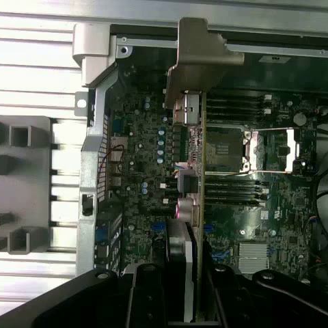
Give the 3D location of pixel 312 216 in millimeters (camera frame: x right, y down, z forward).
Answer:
(223, 79, 397)

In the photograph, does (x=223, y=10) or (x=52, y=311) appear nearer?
(x=52, y=311)

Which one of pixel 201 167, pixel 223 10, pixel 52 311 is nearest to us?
pixel 52 311

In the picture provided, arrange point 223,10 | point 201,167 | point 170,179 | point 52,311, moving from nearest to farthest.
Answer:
point 52,311 → point 201,167 → point 170,179 → point 223,10

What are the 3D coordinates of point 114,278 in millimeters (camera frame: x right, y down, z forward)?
(-18, 42, 98)

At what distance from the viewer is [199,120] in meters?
0.131

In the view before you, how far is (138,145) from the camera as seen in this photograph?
1.312 feet

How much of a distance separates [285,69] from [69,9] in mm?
337

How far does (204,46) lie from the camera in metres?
0.102

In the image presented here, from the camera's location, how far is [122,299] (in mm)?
96

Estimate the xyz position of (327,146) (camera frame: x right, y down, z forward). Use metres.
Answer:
(0.247, -0.026, 0.401)

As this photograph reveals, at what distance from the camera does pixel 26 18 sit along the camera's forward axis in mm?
420

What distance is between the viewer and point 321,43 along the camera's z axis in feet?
0.830

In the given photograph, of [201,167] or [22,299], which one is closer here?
[201,167]

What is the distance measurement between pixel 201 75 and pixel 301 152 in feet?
1.120

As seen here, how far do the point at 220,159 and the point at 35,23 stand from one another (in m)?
0.356

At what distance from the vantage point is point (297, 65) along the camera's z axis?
28.2cm

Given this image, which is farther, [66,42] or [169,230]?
[66,42]

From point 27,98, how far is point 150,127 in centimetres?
19.9

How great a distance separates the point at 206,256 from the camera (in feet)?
0.399

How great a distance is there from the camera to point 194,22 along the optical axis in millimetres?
103

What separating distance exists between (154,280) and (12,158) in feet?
1.258

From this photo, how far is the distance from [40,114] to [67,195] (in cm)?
13.3
